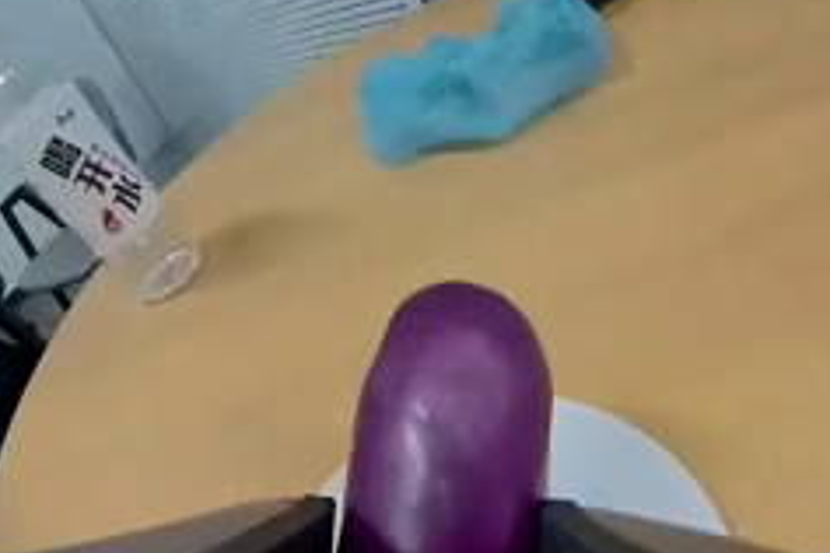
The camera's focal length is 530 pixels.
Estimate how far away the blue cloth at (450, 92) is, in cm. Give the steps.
Real size ≈ 19.1 cm
Endpoints: (366, 140), (593, 14)
Apparent size = √((593 − 366)² + (140 − 14)²) = 260 px
Depth = focal length × real size ÷ apparent size = 530 × 19.1 ÷ 260 = 38.9 cm
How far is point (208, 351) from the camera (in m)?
0.30
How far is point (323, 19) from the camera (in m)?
1.02
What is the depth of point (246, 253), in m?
0.37
